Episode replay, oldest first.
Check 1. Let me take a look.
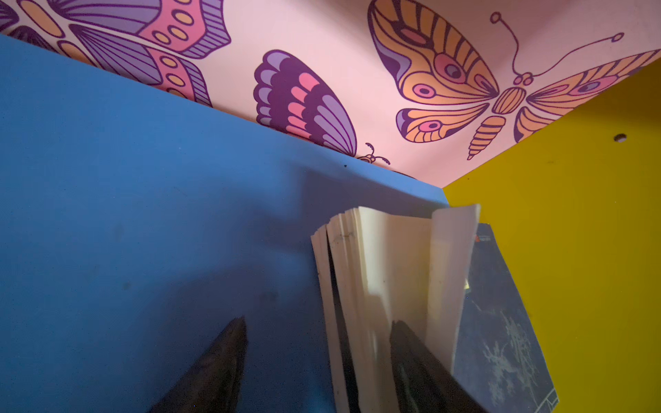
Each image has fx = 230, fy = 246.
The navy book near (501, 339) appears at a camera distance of 160 mm.
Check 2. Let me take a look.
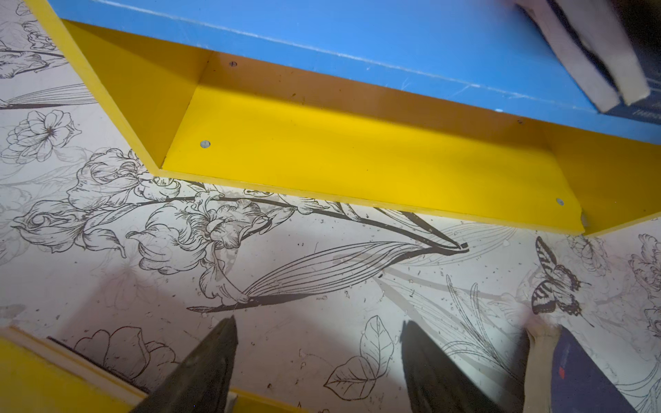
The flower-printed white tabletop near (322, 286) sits 207 mm from the camera.
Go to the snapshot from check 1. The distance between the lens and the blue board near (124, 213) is 97 mm.
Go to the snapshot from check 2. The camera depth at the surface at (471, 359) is 200 mm.
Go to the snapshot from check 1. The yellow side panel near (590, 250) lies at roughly 177 mm from the camera.
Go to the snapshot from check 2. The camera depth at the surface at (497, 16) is 179 mm.
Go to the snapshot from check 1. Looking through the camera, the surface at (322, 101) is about 261 mm away.
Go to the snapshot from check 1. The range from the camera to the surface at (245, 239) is 120 mm.
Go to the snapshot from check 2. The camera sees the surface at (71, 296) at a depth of 173 mm.
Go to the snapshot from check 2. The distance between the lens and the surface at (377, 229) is 242 mm.
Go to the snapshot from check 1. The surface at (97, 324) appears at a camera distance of 79 mm.
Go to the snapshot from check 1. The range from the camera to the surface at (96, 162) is 99 mm.
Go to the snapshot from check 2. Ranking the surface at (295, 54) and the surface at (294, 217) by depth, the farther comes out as the surface at (294, 217).
